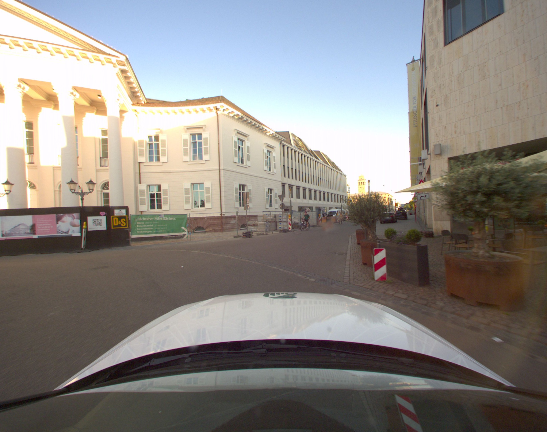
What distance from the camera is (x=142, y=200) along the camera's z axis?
21221 millimetres

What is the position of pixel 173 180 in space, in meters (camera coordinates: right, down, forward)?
(-10.96, -3.52, 21.60)

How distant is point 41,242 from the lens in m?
11.4

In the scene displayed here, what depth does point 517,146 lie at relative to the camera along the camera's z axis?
9.58 meters

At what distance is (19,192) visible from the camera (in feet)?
49.0

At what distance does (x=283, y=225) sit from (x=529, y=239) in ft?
53.0

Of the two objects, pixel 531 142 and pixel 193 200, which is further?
pixel 193 200

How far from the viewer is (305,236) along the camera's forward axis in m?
14.4

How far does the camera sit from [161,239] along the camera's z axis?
1404 cm

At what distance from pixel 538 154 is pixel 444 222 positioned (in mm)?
9152

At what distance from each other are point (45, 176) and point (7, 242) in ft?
33.1

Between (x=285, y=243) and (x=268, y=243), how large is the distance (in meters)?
0.95

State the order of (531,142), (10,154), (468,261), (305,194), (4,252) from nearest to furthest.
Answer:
1. (468,261)
2. (531,142)
3. (4,252)
4. (10,154)
5. (305,194)

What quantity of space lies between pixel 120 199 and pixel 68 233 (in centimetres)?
628

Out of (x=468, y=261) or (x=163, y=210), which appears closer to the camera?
(x=468, y=261)

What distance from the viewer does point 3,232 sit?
36.8 feet

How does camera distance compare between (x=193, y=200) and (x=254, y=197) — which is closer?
(x=193, y=200)

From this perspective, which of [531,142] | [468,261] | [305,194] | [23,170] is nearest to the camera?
[468,261]

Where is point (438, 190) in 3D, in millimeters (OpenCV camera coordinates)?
(2841, -427, 3603)

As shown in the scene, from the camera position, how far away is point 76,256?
9467 millimetres

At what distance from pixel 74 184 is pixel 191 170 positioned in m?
9.67

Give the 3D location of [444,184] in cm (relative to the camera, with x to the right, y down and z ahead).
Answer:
(297, -53, 362)

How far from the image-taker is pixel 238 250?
9.41 metres
